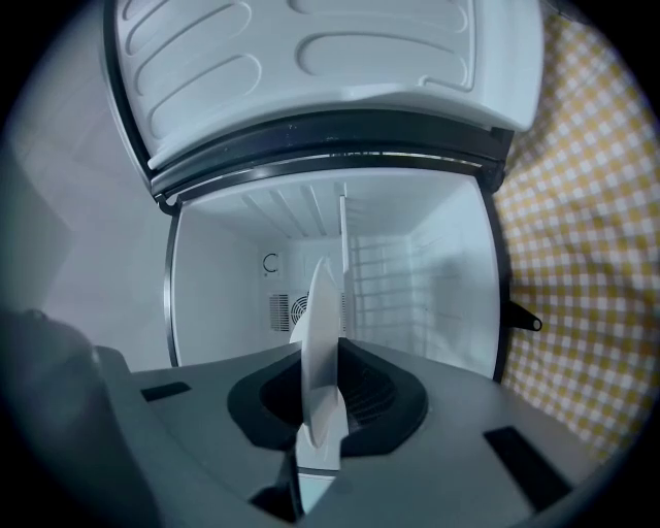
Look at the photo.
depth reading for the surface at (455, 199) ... 7 in
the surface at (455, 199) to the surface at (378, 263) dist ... 8 in
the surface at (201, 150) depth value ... 4 in
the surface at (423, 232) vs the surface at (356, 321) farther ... The surface at (356, 321)
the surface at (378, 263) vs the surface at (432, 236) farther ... The surface at (378, 263)
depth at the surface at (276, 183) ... 6 in
